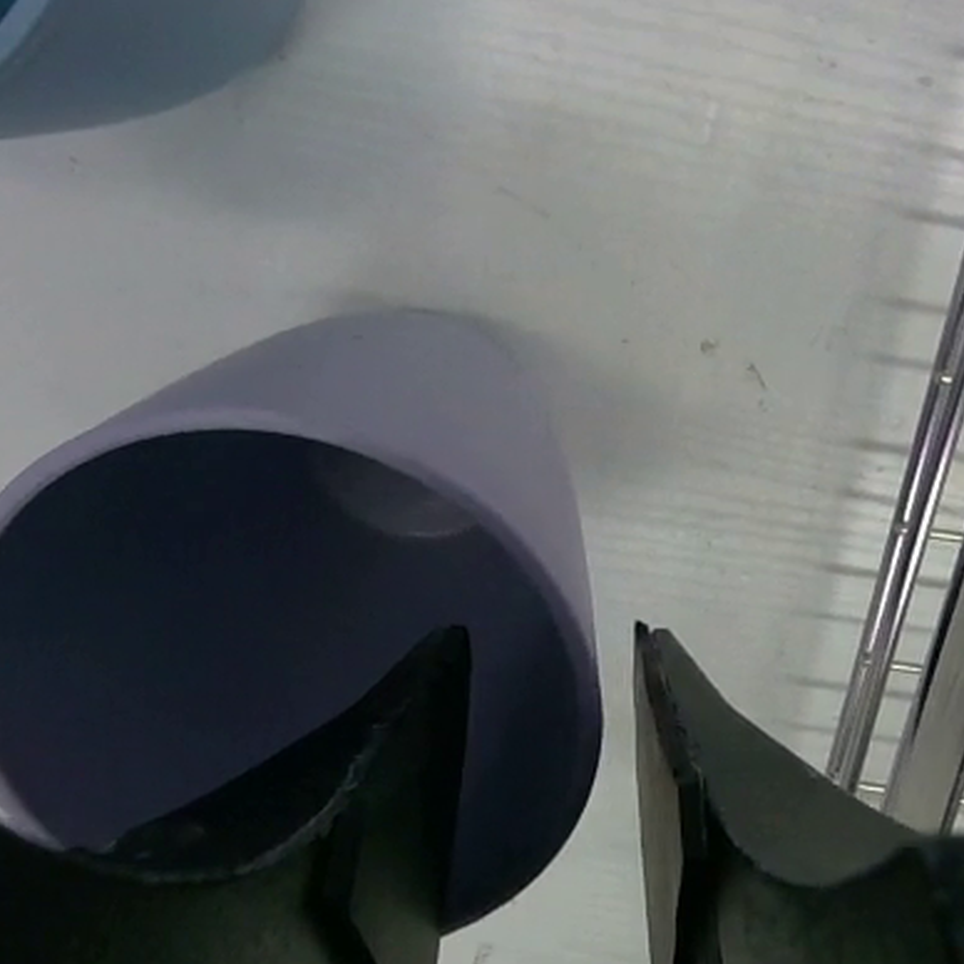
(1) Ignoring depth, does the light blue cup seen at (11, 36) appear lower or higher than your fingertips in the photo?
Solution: higher
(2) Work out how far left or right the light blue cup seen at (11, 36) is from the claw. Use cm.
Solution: left: 4.9 cm
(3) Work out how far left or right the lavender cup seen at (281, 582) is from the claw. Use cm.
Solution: left: 5.1 cm
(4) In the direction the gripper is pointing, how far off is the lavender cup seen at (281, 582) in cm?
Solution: approx. 3.5 cm
